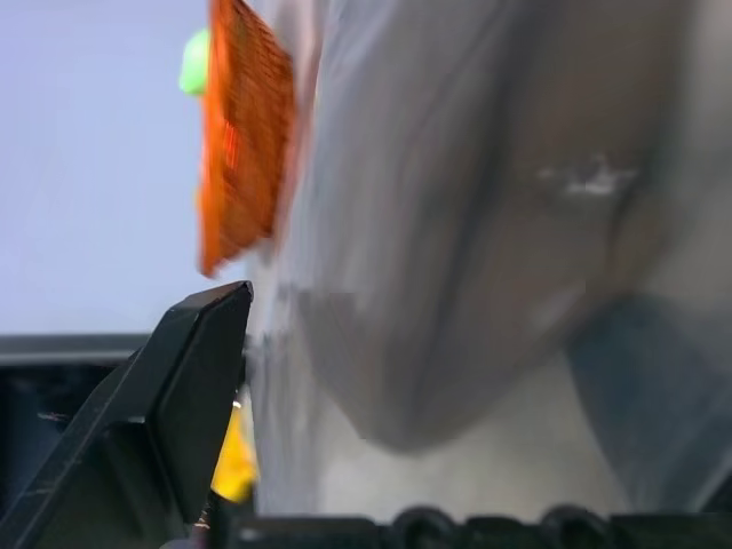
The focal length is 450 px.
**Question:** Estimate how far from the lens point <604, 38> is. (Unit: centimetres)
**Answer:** Its depth is about 9.2 cm.

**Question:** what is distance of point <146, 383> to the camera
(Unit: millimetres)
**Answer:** 63 mm or so.

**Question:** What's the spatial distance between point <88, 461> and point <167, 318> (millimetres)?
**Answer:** Just about 27 mm.

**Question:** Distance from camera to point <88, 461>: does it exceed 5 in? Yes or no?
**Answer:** no

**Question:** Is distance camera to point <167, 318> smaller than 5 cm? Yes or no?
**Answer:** no

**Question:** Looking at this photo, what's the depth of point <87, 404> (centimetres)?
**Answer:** The depth is 6.2 cm.

